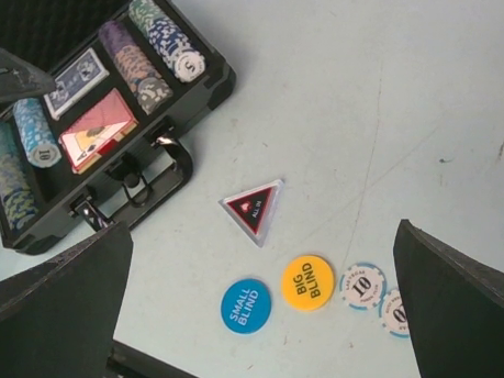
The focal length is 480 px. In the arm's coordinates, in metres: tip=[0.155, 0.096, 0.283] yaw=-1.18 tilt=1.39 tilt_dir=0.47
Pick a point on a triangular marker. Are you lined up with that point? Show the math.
Triangular marker: at (249, 207)
Going straight down, the gripper lands at: (404, 350)
Offset right in the picture: about -0.135 m
Offset up in the picture: about 0.150 m
Picture right, in the arm's axes = (cos(yaw), sin(yaw)) = (cos(-1.18), sin(-1.18)) = (0.381, -0.925)
Picture up, in the arm's axes = (-sin(yaw), cos(yaw)) = (0.925, 0.381)
Move = offset right * picture right + offset up * picture up = -0.135 * (0.381, -0.925) + 0.150 * (0.925, 0.381) = (0.087, 0.182) m
Goal = tip + move = (0.155, 0.096) + (0.087, 0.182) = (0.242, 0.278) m
Length of the move = sqrt(0.087^2 + 0.182^2) = 0.202 m
Lined up (within 0.02 m)? 0.202 >= 0.02, so no
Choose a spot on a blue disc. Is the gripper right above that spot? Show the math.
Blue disc: at (246, 300)
Going straight down, the gripper lands at: (404, 350)
Offset right in the picture: about -0.138 m
Offset up in the picture: about 0.054 m
Picture right, in the arm's axes = (cos(yaw), sin(yaw)) = (cos(-1.18), sin(-1.18)) = (0.381, -0.925)
Picture up, in the arm's axes = (-sin(yaw), cos(yaw)) = (0.925, 0.381)
Move = offset right * picture right + offset up * picture up = -0.138 * (0.381, -0.925) + 0.054 * (0.925, 0.381) = (-0.003, 0.148) m
Goal = tip + move = (0.155, 0.096) + (-0.003, 0.148) = (0.152, 0.244) m
Length of the move = sqrt((-0.003)^2 + 0.148^2) = 0.148 m
Lined up (within 0.02 m)? 0.148 >= 0.02, so no
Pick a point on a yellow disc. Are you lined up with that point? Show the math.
Yellow disc: at (308, 281)
Going straight down, the gripper lands at: (404, 350)
Offset right in the picture: about -0.076 m
Offset up in the picture: about 0.064 m
Picture right, in the arm's axes = (cos(yaw), sin(yaw)) = (cos(-1.18), sin(-1.18)) = (0.381, -0.925)
Picture up, in the arm's axes = (-sin(yaw), cos(yaw)) = (0.925, 0.381)
Move = offset right * picture right + offset up * picture up = -0.076 * (0.381, -0.925) + 0.064 * (0.925, 0.381) = (0.030, 0.095) m
Goal = tip + move = (0.155, 0.096) + (0.030, 0.095) = (0.185, 0.191) m
Length of the move = sqrt(0.030^2 + 0.095^2) = 0.100 m
Lined up (within 0.02 m)? 0.100 >= 0.02, so no
